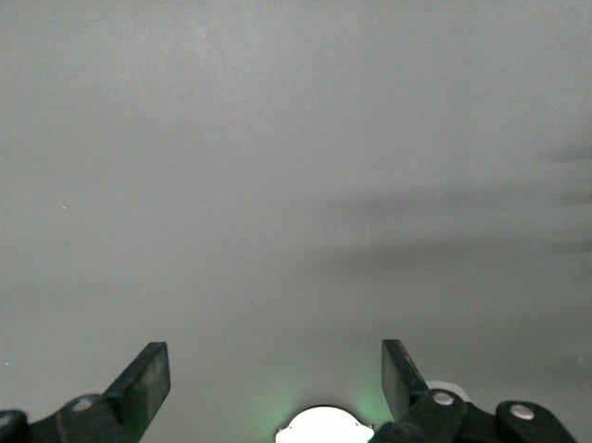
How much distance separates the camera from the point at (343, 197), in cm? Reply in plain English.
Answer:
The range from the camera to the point at (343, 197) is 54.2 centimetres.
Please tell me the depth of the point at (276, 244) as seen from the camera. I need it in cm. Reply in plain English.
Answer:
The range from the camera to the point at (276, 244) is 56.8 centimetres.
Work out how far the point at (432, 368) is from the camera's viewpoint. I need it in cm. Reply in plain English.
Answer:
Seen from the camera, the point at (432, 368) lies at a depth of 62.4 centimetres.
